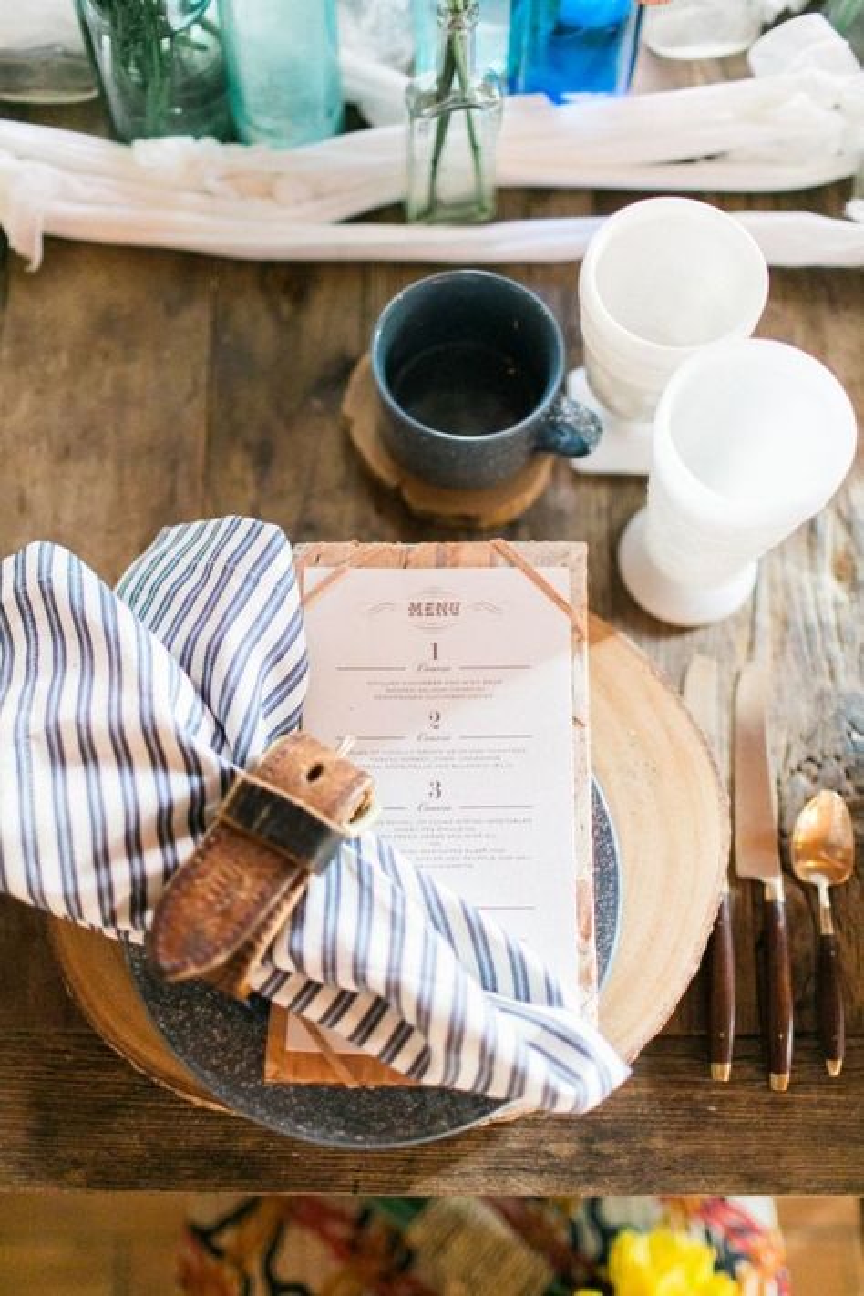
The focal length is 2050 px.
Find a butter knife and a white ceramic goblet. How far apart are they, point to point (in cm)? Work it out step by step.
Butter knife: pixel (764, 859), depth ≈ 104.8 cm
White ceramic goblet: pixel (731, 474), depth ≈ 105.9 cm
Gap across the image ≈ 19.8 cm
Depth gap = 105.9 - 104.8 = 1.1 cm
Straight-line distance = √(gap across the image² + depth gap²) = √(19.8² + 1.1²) = 19.8 cm
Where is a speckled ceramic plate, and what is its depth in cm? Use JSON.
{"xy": [339, 1109], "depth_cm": 94.7}
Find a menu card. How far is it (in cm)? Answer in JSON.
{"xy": [460, 742], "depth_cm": 98.6}
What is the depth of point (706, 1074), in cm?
102.6
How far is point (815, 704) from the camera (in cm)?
109.2
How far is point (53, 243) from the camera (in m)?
1.195
